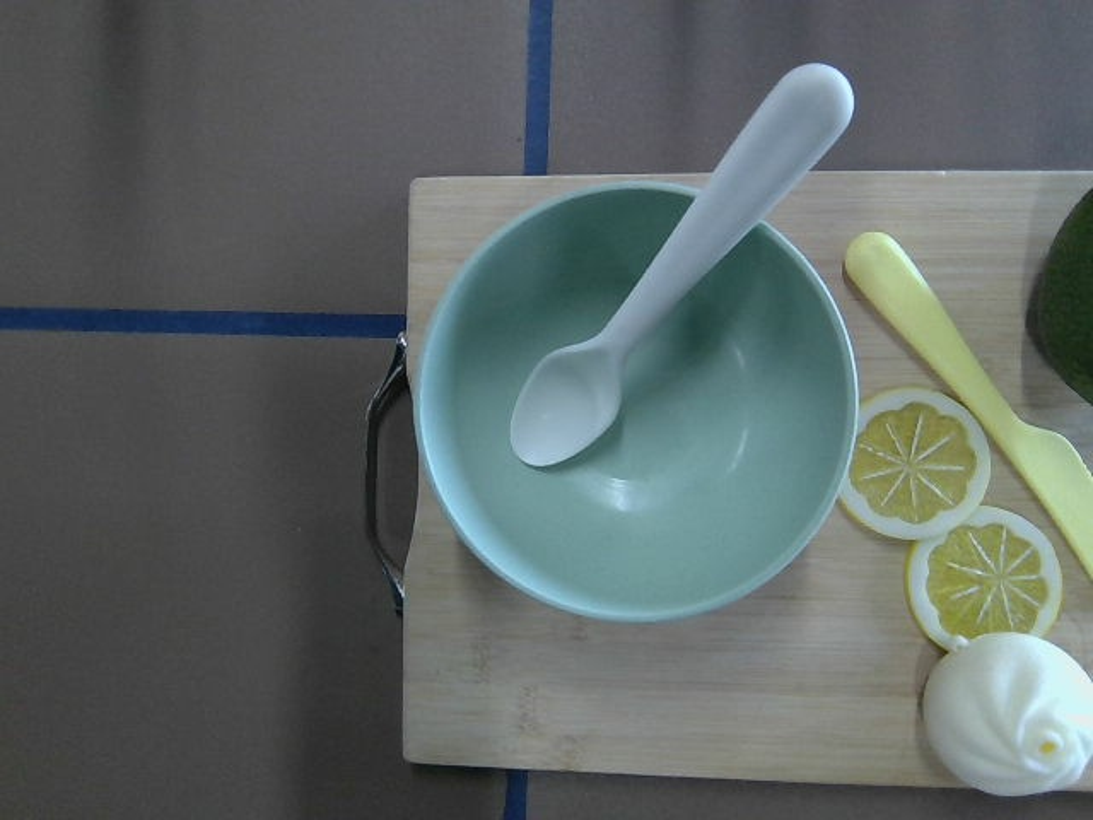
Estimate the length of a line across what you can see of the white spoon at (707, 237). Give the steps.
Physical size ≈ 16.1 cm
Edges: (520, 457), (845, 77)
Size in pixels = √((845 - 520)² + (457 - 77)²) = 500 px
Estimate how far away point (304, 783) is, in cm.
34.0
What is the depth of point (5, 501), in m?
0.350
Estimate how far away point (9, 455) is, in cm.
35.0
